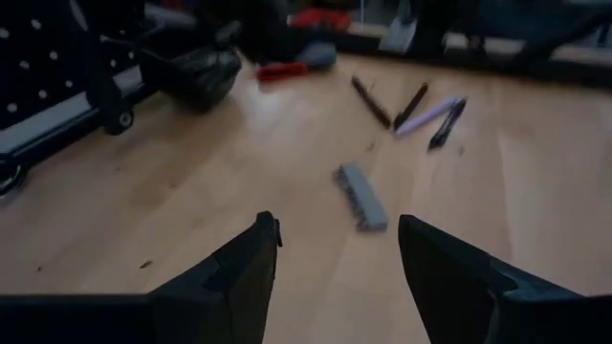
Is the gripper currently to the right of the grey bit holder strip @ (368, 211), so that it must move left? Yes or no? No.
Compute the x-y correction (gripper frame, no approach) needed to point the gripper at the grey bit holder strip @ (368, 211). Right: 4.3 centimeters; down: 6.9 centimeters.
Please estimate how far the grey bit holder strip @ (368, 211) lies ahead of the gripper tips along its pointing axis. 15.0 centimeters.
